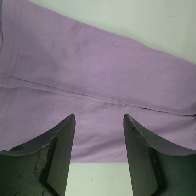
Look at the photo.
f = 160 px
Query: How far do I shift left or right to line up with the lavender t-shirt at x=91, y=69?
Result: 1.0 cm left, roughly.
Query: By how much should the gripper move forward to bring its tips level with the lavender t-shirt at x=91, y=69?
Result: Around 12.0 cm forward.
